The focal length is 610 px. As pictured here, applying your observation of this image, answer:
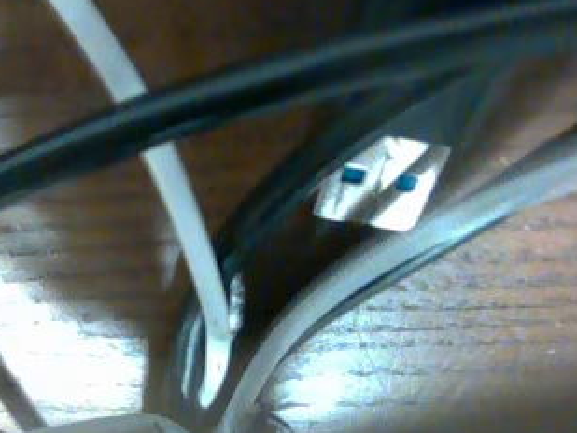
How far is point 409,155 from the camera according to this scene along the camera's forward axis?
0.07 metres

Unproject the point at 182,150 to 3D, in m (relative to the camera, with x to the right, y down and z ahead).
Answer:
(-0.013, -0.008, 0.070)

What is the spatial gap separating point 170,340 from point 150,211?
0.069ft

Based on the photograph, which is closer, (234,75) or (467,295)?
(234,75)

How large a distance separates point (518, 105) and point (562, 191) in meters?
0.01

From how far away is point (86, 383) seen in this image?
0.09m

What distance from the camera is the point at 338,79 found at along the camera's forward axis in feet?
0.21

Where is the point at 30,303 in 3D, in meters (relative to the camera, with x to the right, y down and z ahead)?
(-0.037, 0.012, 0.082)

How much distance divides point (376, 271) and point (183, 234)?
2.4cm

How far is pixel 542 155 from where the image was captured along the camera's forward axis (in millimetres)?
73

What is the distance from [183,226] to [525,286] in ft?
0.15

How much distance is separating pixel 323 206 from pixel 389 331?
23 millimetres

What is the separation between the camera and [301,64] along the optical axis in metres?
0.06

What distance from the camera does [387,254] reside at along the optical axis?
3.03 inches

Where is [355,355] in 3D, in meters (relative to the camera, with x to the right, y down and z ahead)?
(0.009, 0.020, 0.089)

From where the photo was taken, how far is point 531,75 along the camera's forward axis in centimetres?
7.0

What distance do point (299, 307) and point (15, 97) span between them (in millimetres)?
44

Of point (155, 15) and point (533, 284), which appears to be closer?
point (155, 15)

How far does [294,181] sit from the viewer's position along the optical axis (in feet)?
0.24

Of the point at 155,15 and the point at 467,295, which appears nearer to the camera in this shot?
the point at 155,15

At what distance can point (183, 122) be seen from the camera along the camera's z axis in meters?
0.07
